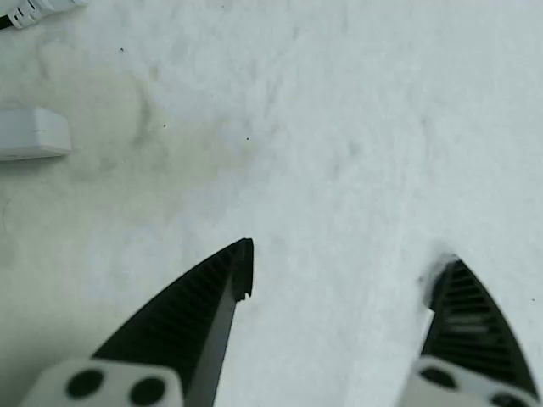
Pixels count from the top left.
**How far away does the spot at (449,133) sit from the point where this was shot? Roughly is fine. Say it as you would aloud.**
nine inches

**Estimate the distance between the camera and the spot at (313,192). Roughly is fine. Say it as you would aloud.**
nine inches

**What is the true 3D distance from the spot at (311,320) to the spot at (25,385)? Roughly is fine. Say it as you would aloud.**
six inches

